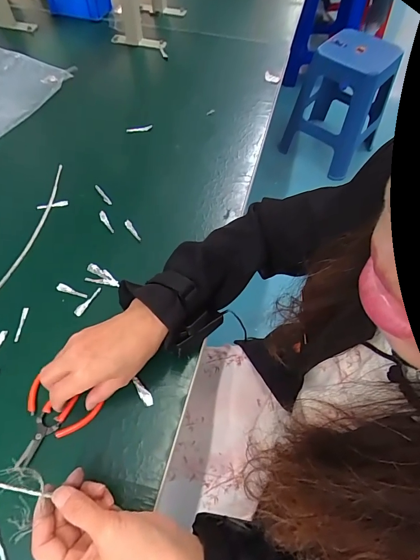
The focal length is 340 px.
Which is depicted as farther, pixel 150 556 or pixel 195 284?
pixel 195 284

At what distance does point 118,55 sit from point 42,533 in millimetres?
851

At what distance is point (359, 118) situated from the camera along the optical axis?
1446 millimetres

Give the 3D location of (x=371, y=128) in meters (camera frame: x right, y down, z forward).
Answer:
(0.743, -0.694, 1.551)

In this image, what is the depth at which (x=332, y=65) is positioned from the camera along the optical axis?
1471 mm

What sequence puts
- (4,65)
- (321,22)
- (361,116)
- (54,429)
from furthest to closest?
(321,22), (361,116), (4,65), (54,429)

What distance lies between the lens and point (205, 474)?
1.971ft

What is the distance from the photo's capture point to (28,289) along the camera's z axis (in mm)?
450

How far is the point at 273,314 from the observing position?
696 mm

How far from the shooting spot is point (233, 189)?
53.9cm

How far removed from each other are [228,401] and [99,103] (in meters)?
0.674

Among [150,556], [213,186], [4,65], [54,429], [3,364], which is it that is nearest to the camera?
[150,556]

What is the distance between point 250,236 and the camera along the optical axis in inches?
15.95

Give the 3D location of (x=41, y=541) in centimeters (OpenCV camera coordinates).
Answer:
(-13.7, 21.1, 27.4)

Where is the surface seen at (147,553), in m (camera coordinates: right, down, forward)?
(-0.049, 0.213, 0.263)

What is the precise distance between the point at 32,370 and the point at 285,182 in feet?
4.879

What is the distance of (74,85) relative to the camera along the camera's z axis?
704 mm

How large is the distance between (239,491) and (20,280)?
1.612ft

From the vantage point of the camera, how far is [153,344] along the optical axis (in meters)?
0.347

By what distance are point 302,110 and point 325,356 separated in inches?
65.85

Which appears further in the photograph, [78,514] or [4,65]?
[4,65]

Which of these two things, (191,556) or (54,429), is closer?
(191,556)

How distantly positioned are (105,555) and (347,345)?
0.837ft
